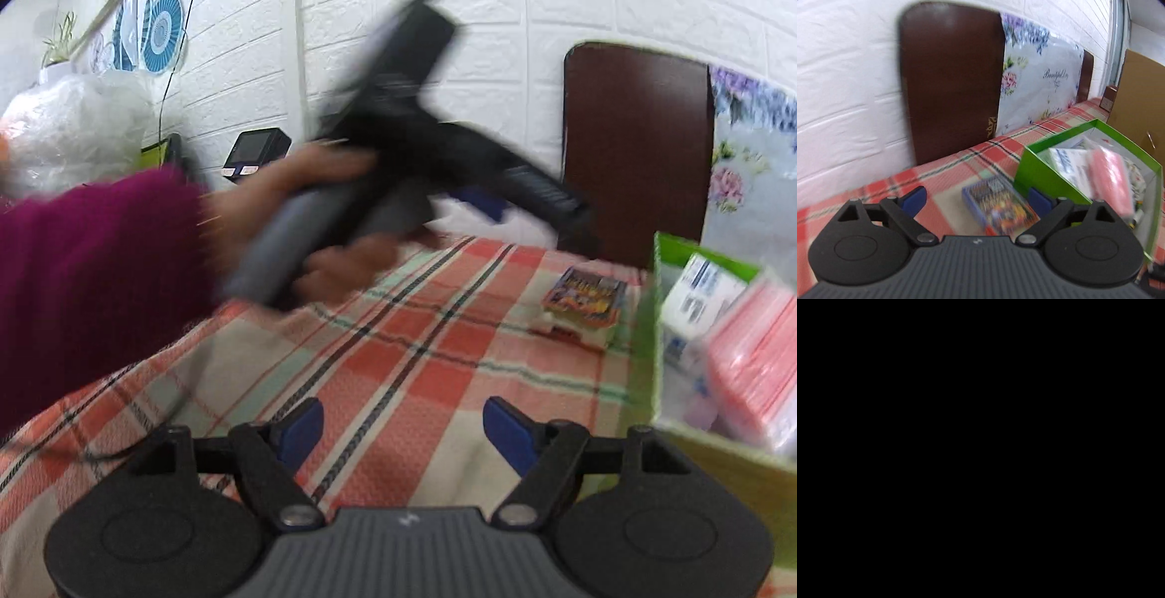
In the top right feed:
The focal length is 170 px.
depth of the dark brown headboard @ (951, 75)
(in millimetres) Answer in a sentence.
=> The dark brown headboard @ (951, 75) has a depth from the camera of 231 millimetres.
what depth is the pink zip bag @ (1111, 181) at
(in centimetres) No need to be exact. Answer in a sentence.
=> The distance from the camera to the pink zip bag @ (1111, 181) is 16 centimetres.
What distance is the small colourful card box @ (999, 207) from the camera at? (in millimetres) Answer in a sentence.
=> The distance between the lens and the small colourful card box @ (999, 207) is 188 millimetres.
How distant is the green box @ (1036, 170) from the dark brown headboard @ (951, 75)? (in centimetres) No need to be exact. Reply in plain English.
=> Straight-line distance, the dark brown headboard @ (951, 75) to the green box @ (1036, 170): 17 centimetres.
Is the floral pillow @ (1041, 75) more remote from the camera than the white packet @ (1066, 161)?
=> yes
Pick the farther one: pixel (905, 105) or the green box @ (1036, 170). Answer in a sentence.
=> Measured from the camera, the farther of pixel (905, 105) and the green box @ (1036, 170) is pixel (905, 105).
